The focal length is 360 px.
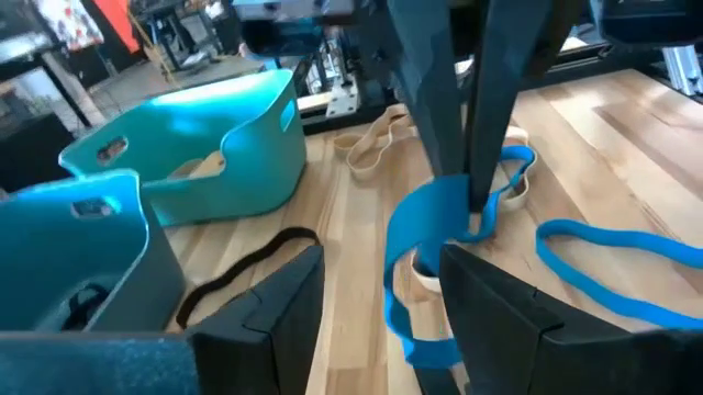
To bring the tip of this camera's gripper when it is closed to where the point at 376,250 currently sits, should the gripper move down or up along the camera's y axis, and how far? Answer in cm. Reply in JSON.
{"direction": "down", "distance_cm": 2.8}

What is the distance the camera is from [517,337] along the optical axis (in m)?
0.066

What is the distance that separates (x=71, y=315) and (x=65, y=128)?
3619 millimetres

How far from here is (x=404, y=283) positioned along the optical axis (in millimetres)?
297

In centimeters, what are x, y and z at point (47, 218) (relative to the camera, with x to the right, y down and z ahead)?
(-31.2, 1.9, 35.9)

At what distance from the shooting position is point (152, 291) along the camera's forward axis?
30.3 centimetres

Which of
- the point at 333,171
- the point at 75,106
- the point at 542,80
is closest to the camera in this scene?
the point at 333,171

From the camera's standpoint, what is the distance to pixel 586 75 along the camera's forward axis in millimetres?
505

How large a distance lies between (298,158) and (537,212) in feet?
0.927

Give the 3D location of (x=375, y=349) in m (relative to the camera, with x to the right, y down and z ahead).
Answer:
(0.015, 0.108, 0.257)

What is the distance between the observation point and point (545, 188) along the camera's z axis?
34.6 centimetres

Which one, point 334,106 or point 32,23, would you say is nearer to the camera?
point 334,106

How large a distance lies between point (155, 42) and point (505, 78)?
6088 millimetres

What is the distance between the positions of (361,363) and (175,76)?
5767mm

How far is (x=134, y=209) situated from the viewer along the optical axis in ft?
1.133

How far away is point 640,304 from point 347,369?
195mm

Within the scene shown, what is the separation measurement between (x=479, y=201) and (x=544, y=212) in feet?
0.857

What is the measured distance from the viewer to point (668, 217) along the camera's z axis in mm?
283

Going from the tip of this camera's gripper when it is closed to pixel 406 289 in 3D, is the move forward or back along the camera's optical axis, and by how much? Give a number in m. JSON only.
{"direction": "forward", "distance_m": 0.183}

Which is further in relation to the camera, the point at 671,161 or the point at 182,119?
the point at 182,119

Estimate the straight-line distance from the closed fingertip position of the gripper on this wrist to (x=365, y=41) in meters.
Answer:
0.081

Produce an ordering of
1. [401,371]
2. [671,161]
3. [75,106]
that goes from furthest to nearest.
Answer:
1. [75,106]
2. [671,161]
3. [401,371]

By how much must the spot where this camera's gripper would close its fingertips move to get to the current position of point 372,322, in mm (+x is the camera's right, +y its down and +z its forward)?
(5, 75, 166)

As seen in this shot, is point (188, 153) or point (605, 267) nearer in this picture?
point (605, 267)

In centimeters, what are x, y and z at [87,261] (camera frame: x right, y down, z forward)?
(-29.3, 6.7, 38.8)

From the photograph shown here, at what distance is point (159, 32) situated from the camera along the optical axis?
5027 millimetres

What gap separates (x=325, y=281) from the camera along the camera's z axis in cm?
32.1
